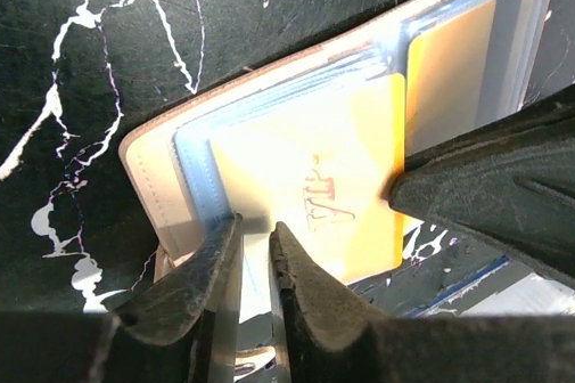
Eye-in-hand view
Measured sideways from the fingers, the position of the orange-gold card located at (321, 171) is twenty-one millimetres to the right.
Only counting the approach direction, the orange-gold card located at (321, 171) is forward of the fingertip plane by eleven millimetres.
